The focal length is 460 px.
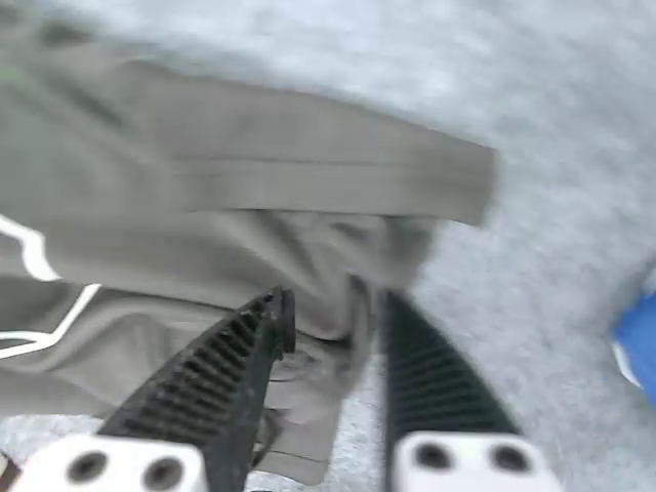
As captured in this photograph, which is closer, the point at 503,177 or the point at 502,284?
the point at 503,177

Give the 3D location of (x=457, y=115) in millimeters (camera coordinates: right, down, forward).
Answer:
(47, -44, 161)

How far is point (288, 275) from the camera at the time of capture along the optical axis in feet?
0.63

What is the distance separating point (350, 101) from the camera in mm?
160

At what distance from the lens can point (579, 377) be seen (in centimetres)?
21.9

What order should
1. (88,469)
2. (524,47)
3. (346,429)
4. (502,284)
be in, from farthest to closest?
1. (346,429)
2. (502,284)
3. (524,47)
4. (88,469)

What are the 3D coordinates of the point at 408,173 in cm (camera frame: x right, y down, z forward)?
(3.1, -2.4, 16.7)

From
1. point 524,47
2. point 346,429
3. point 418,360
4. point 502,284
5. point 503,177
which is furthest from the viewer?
point 346,429

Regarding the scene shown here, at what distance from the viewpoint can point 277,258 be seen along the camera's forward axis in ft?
0.62

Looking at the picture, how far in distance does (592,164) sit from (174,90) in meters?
0.15

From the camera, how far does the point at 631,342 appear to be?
0.15m

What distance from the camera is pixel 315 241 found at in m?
0.19

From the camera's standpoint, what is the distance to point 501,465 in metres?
0.07

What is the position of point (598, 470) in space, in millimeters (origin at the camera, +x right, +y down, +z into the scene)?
(151, 126, 254)

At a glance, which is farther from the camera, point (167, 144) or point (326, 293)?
point (326, 293)

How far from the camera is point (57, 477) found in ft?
0.23

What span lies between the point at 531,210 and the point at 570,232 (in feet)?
0.06

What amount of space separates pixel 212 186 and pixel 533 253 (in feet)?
0.42

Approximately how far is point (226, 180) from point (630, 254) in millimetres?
160

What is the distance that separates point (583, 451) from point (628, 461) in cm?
2.8

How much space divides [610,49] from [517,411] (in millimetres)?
169

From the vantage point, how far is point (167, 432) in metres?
0.08
